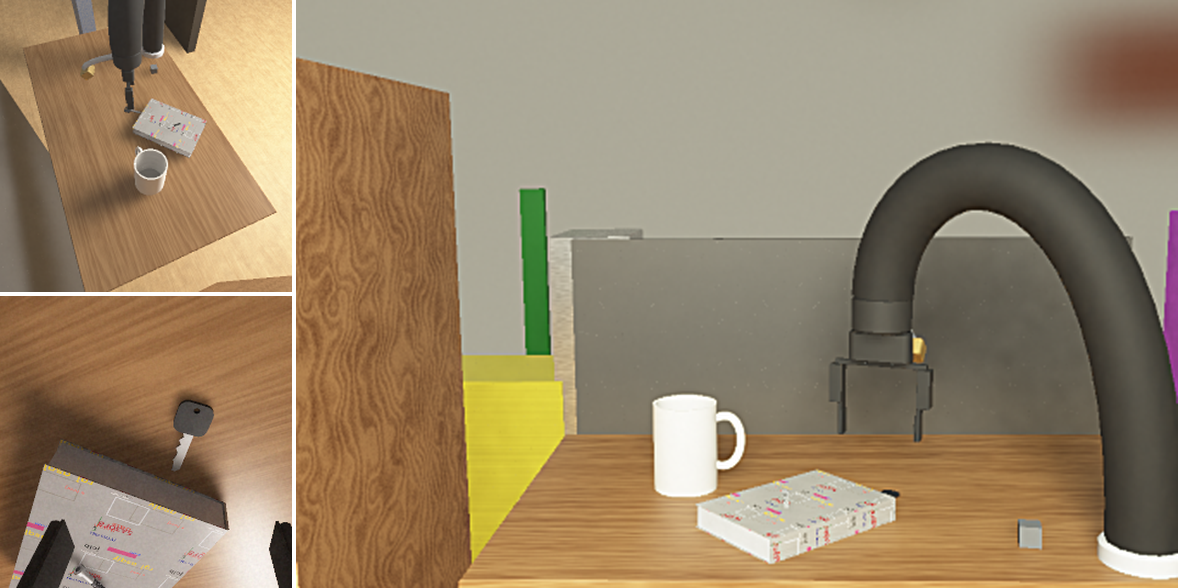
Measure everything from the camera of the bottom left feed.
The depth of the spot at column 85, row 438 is 20.1 cm.
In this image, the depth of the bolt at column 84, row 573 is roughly 23.9 cm.
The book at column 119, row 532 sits 21.4 cm from the camera.
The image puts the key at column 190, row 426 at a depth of 18.0 cm.
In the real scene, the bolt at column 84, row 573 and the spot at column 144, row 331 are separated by 19.4 cm, point to point.
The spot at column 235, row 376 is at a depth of 16.0 cm.
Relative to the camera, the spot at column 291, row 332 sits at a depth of 14.2 cm.
